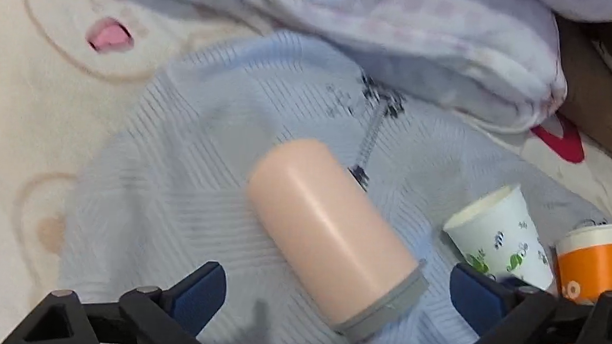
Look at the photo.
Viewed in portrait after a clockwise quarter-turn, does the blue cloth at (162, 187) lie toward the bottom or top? Top.
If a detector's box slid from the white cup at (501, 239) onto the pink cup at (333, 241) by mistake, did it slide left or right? Left.
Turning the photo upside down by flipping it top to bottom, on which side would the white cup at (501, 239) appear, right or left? Right.
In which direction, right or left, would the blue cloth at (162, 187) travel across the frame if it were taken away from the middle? Left.
